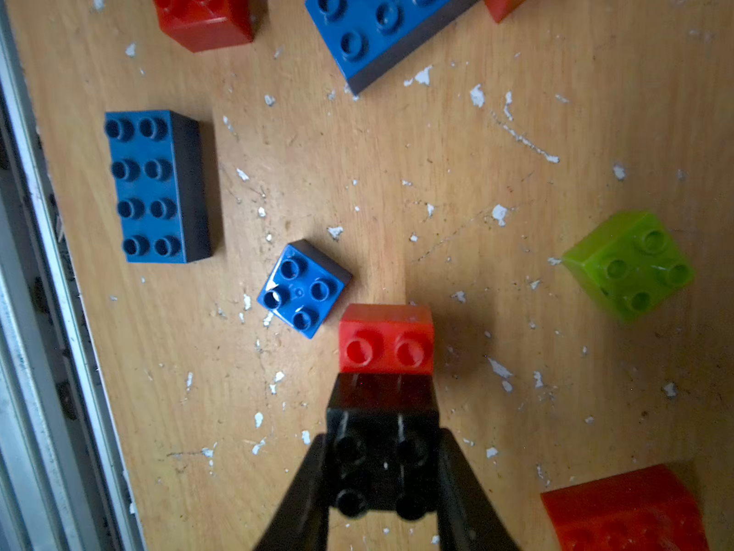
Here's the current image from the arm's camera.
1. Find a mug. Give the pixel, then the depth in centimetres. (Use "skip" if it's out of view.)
skip
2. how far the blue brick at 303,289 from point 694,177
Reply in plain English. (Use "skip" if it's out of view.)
17.4 centimeters or so.
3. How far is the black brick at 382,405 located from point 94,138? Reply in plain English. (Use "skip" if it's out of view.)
I get 19.0 centimeters.
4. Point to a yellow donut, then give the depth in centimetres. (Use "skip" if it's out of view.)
skip
